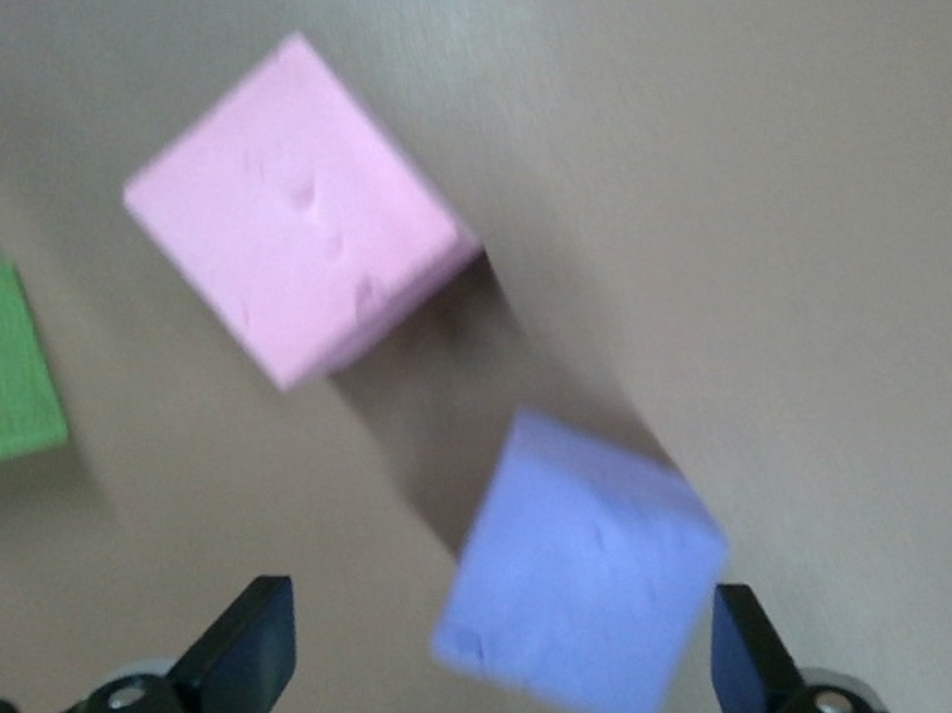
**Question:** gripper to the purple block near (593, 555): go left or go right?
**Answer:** Going by the photo, right.

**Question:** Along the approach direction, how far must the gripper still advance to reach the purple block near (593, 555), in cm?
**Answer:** The purple block near (593, 555) is 2.2 cm ahead.

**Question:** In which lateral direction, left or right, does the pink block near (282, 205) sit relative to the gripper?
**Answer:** Going by the photo, left.

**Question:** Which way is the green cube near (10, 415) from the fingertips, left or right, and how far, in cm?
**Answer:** Looks like 15.3 cm to the left.

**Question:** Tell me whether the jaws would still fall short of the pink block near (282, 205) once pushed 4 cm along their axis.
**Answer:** No

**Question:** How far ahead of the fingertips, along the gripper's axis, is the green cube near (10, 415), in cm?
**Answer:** 5.3 cm from the fingertips.

